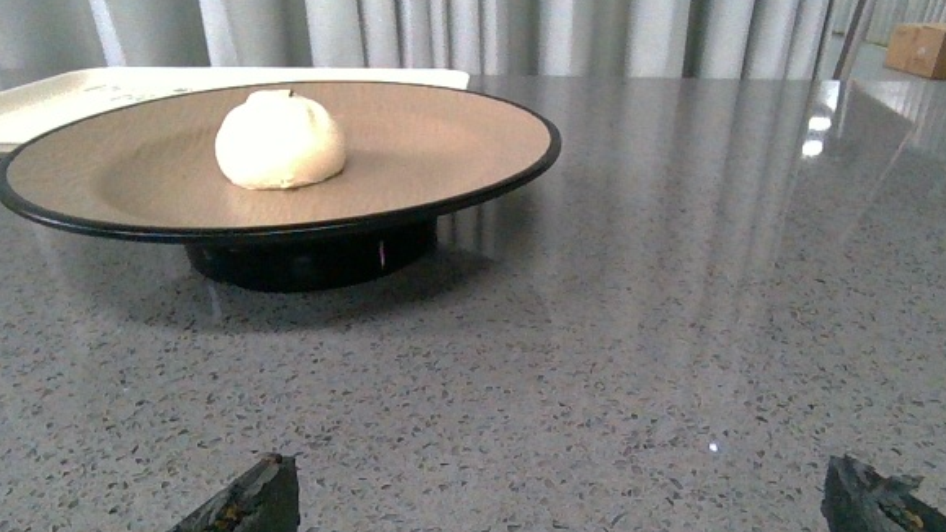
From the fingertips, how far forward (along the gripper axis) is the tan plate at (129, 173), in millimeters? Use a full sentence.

To be level with the tan plate at (129, 173), the gripper must still advance 200 millimeters.

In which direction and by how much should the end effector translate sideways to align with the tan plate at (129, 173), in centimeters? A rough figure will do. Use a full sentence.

The off-center distance of the tan plate at (129, 173) from the gripper centerline is 17 centimeters left.

